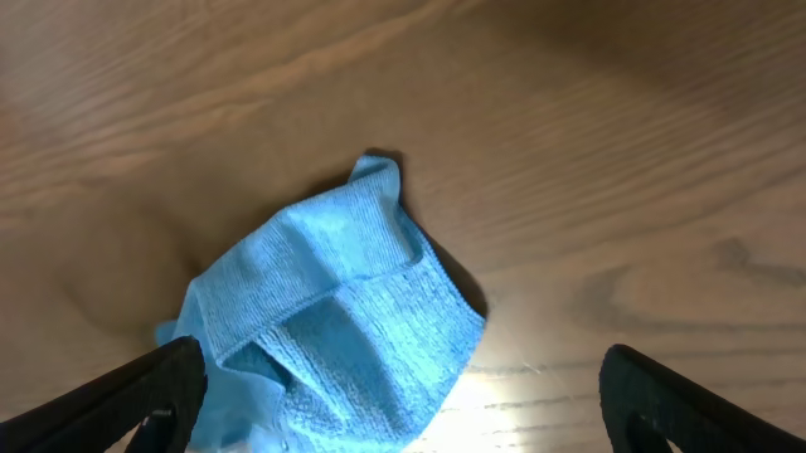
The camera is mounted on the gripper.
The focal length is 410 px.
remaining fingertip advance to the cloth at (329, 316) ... 15.2 cm
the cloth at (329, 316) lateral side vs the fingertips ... Left
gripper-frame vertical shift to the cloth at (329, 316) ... Down: 9.9 cm
